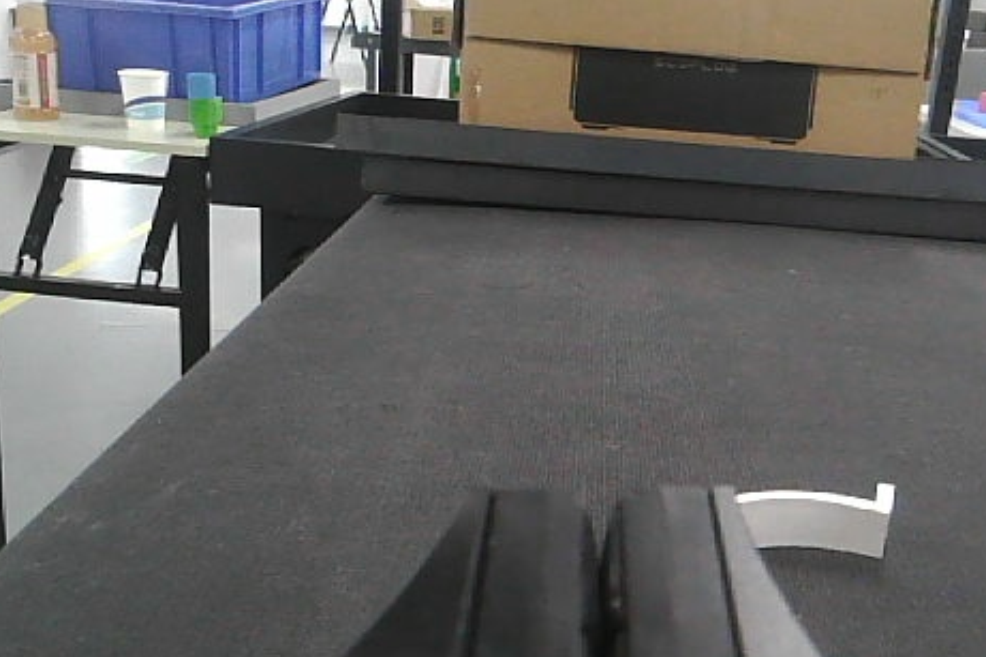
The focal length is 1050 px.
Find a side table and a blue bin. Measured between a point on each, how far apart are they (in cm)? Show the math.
Side table: at (7, 125), depth ~ 142.9 cm
Blue bin: at (189, 35), depth ~ 152.5 cm
Difference in the image plane ~ 25.1 cm
Depth difference = 152.5 - 142.9 = 9.6 cm
Total distance = sqrt(difference in the image plane**2 + depth difference**2) = sqrt(25.1**2 + 9.6**2) = 26.9 cm
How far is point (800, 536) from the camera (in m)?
0.464
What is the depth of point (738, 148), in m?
1.014
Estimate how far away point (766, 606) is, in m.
0.090
